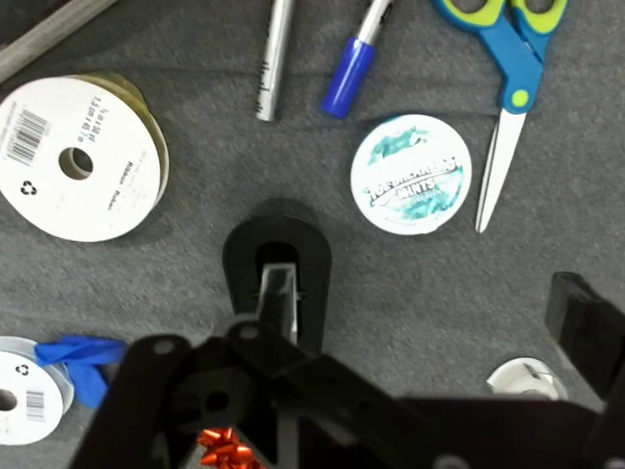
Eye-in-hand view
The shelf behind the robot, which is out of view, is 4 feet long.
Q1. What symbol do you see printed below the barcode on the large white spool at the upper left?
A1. There is a black recycling symbol made of arrows.

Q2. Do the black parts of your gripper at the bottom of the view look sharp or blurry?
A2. They look blurry and out of focus.

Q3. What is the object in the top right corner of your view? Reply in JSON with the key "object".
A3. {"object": "scissors"}

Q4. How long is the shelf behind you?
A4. 4 feet long

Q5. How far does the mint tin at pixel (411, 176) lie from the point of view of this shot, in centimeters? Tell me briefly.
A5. In this image, the depth of the mint tin at pixel (411, 176) is roughly 30.4 cm.

